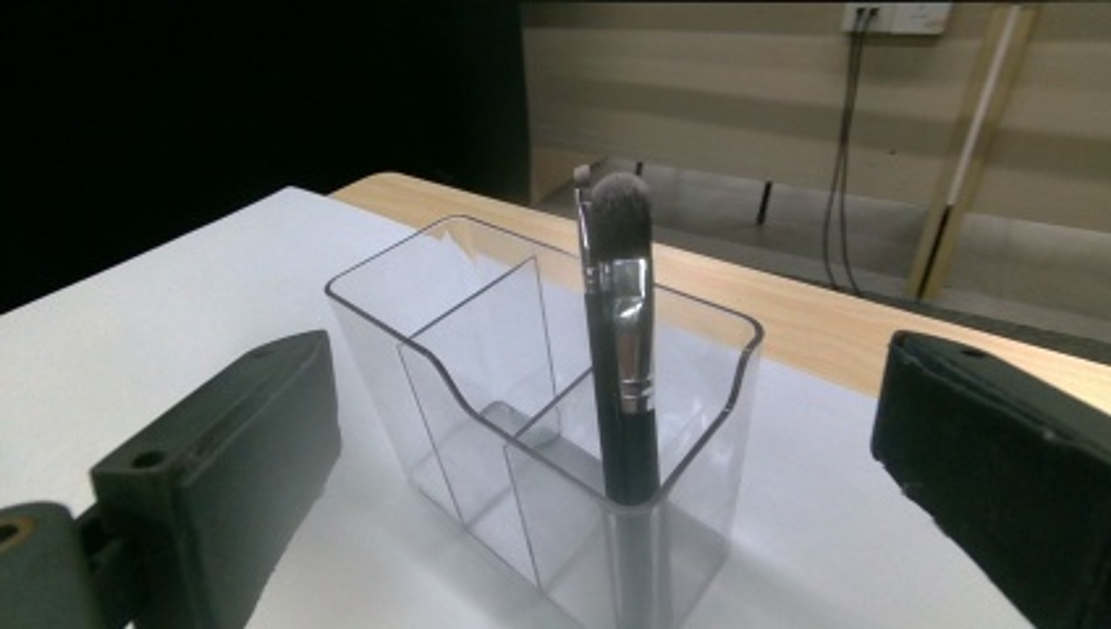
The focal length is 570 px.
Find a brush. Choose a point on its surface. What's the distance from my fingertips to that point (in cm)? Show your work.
Where the fingertips would meet: at (599, 346), depth ≈ 11.2 cm
Brush: at (619, 344), depth ≈ 16.4 cm
Ahead = object depth − fingertip depth = 16.4 − 11.2 = 5.2 cm
Right of the fingertips ≈ 1.0 cm
Down from the fingertips ≈ 0.3 cm
Distance = √(ahead² + right² + down²) = √(5.2² + 1.0² + 0.3²) = 5.3 cm
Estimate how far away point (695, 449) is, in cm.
13.7
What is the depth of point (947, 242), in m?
1.234
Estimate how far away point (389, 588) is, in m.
0.206
